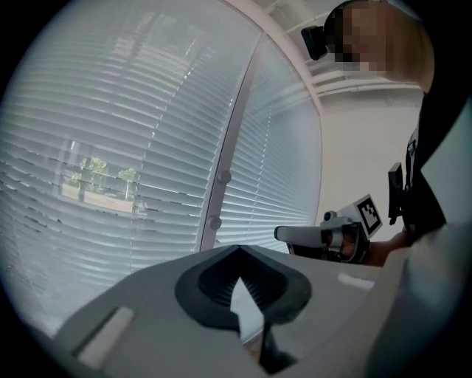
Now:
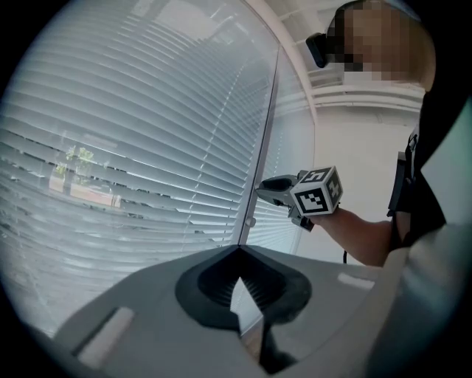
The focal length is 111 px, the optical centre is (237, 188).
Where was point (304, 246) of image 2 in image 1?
hidden
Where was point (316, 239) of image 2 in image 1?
hidden
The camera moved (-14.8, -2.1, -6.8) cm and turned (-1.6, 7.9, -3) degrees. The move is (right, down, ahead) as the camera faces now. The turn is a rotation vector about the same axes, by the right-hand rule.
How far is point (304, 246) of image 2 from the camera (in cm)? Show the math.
Match in image 1: hidden, so can't triangulate
Depth ≈ 102.5 cm
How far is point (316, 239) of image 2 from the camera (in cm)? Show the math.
Match in image 1: hidden, so can't triangulate
Depth ≈ 99.3 cm
